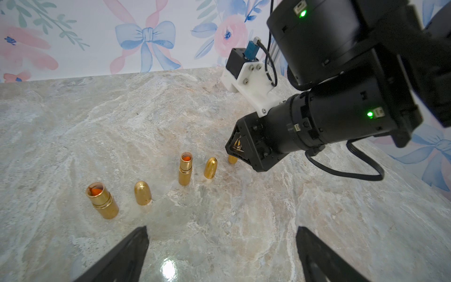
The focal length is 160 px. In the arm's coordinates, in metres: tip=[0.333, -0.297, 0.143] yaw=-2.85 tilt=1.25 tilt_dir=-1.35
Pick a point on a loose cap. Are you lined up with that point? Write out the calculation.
Loose cap: at (142, 193)
Spot straight below the gripper: (198, 269)
Error right in the picture ≈ -0.083 m
Error up in the picture ≈ 0.069 m
Picture right, in the arm's axes = (cos(yaw), sin(yaw)) = (cos(-2.85), sin(-2.85)) = (-0.958, -0.287)
Picture up, in the arm's axes = (-sin(yaw), cos(yaw)) = (0.287, -0.958)
Move = error right · picture right + error up · picture up = -0.083 · (-0.958, -0.287) + 0.069 · (0.287, -0.958) = (0.099, -0.042) m
Goal = tip + move = (0.333, -0.297) + (0.099, -0.042) = (0.432, -0.339) m
Distance to move = √(0.099² + (-0.042)²) = 0.108 m
Lined up (within 0.02 m)? 0.108 ≥ 0.02, so no
